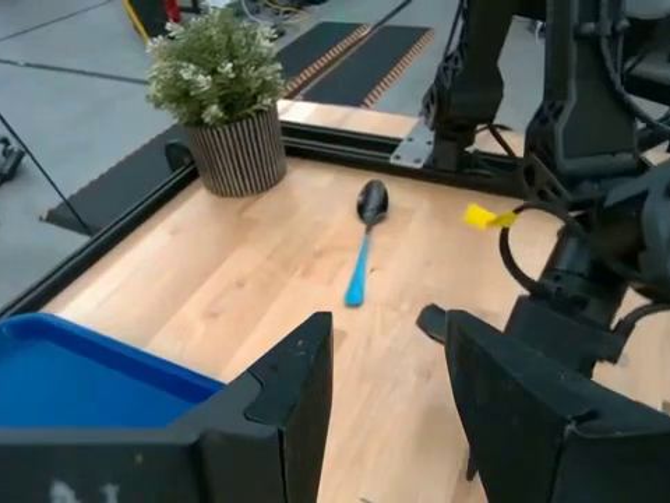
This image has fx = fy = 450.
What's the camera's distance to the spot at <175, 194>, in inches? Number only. 27.5
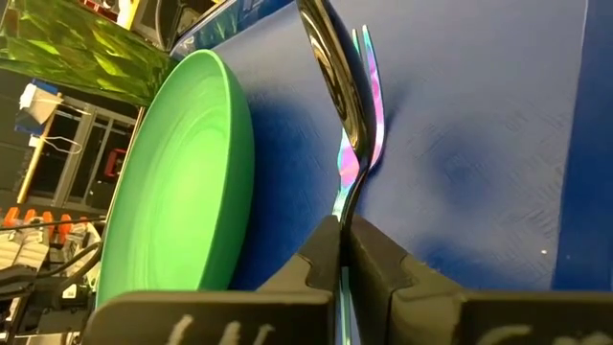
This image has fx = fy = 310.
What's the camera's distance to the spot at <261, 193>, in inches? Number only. 7.7
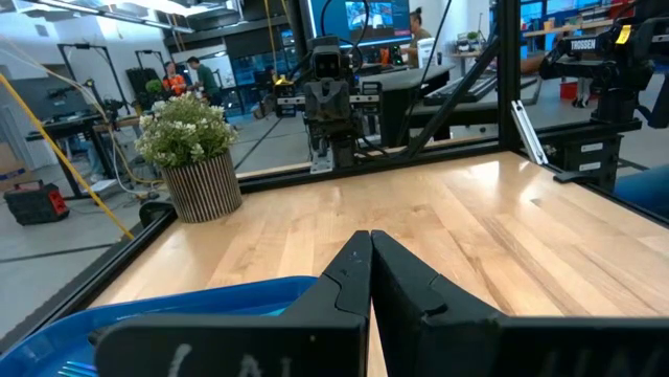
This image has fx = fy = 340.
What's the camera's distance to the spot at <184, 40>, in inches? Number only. 190.3
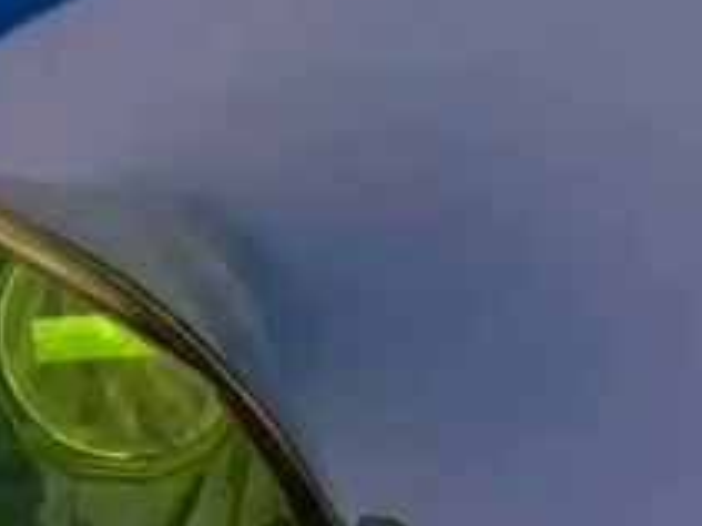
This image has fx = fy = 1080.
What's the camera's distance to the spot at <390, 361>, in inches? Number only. 9.6
